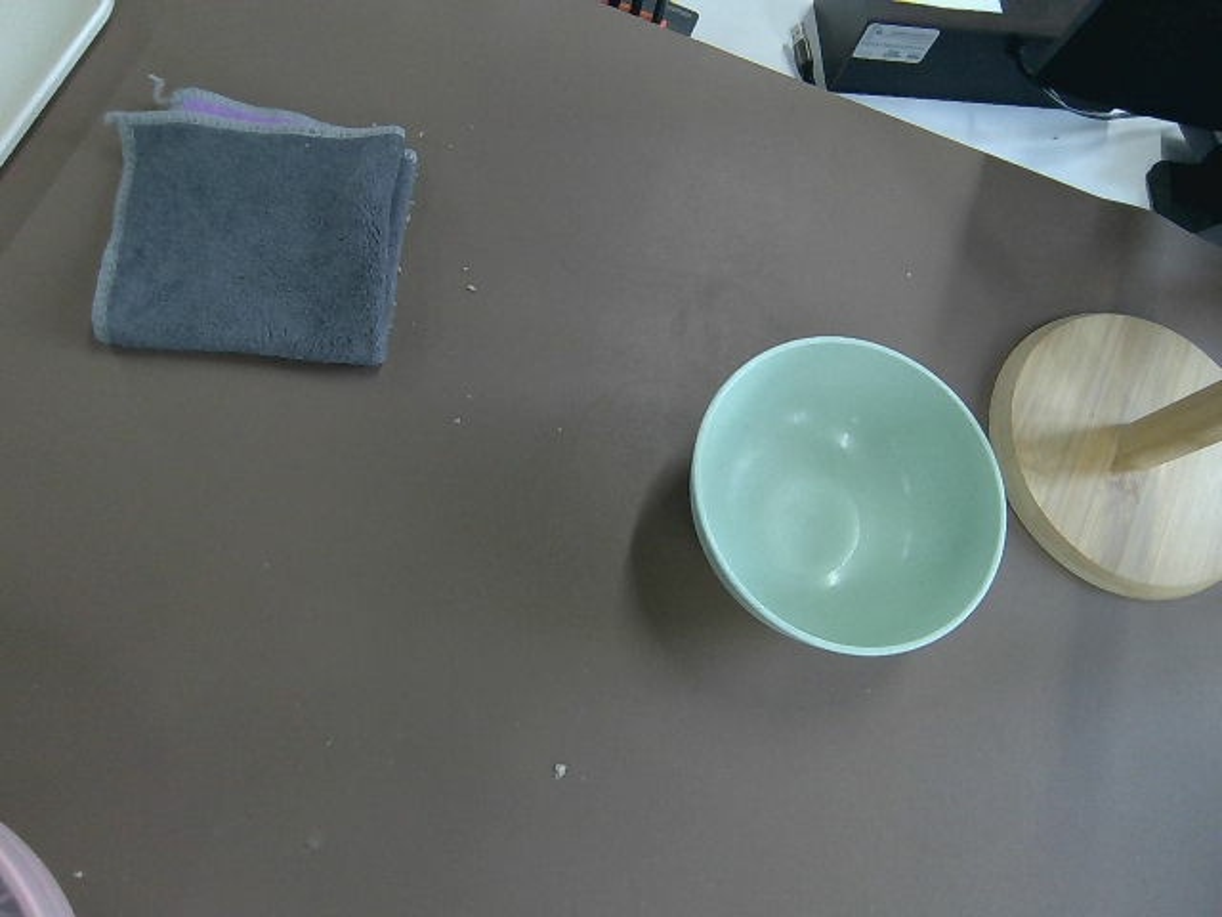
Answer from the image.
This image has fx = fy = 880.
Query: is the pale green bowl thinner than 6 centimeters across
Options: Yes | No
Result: No
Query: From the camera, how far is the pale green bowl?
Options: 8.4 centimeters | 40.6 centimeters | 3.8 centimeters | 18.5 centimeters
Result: 40.6 centimeters
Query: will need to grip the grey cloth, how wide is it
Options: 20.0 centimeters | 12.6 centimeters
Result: 12.6 centimeters
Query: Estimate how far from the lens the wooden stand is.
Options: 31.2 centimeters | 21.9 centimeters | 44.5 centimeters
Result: 44.5 centimeters
